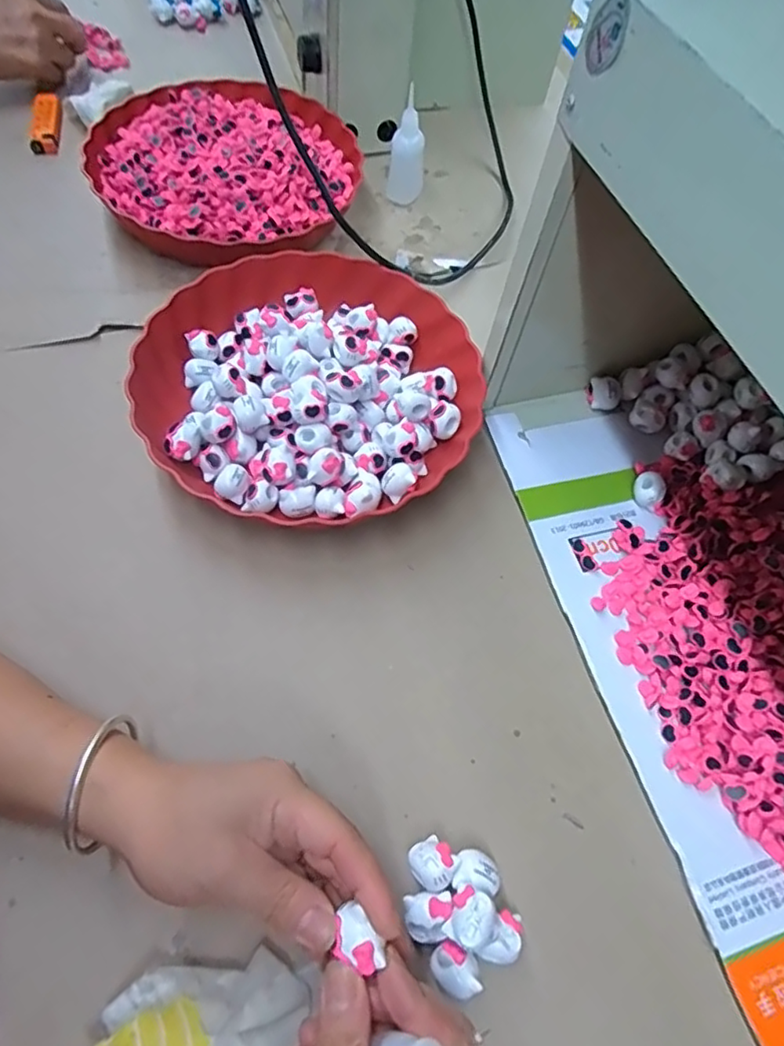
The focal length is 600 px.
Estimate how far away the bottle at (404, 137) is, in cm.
58.8
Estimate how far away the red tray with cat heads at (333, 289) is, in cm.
45.0
